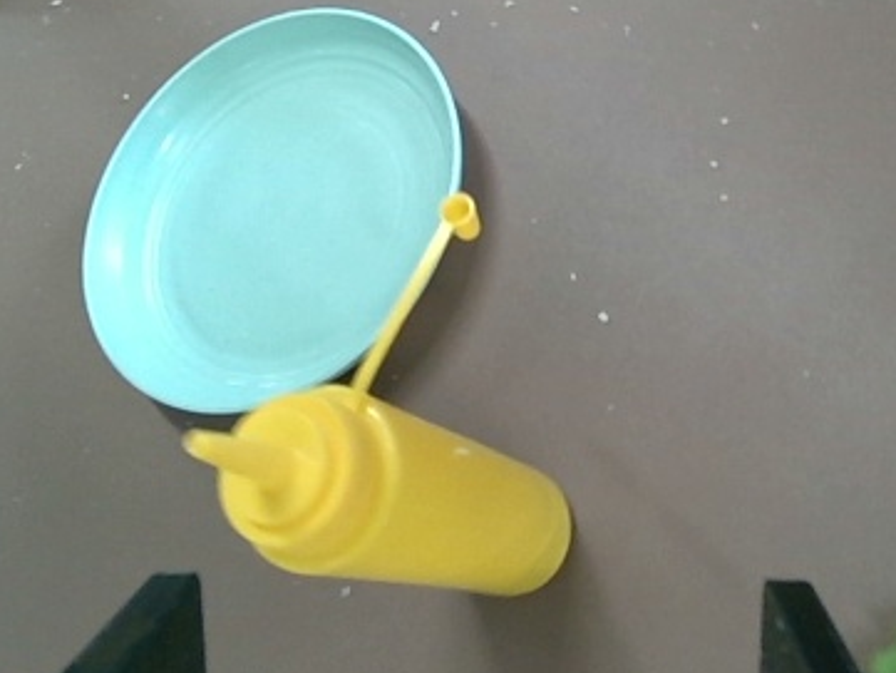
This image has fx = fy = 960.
The yellow squeeze bottle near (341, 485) is the target; the vertical direction the mint green plate near (264, 212) needs to travel in the image is down.
Answer: to be horizontally centred in the photo, the mint green plate near (264, 212) moves right.
With respect to the yellow squeeze bottle, the fingertips show up on the right side of the frame.
Pushing the yellow squeeze bottle to the mint green plate near (264, 212) moves it, in depth from the camera, farther
